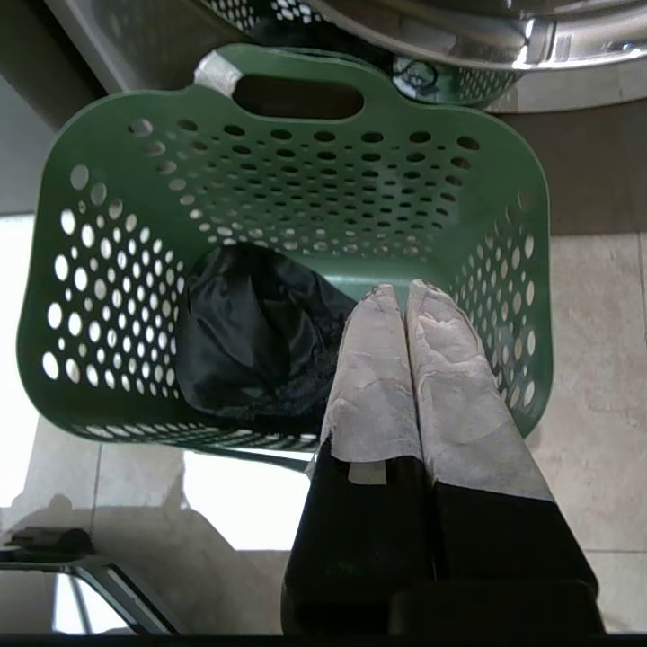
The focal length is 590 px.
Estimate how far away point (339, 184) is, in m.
0.556
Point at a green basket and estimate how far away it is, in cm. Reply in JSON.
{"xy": [316, 189], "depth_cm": 56.7}
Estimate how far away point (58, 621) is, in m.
0.431
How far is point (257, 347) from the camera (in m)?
0.612
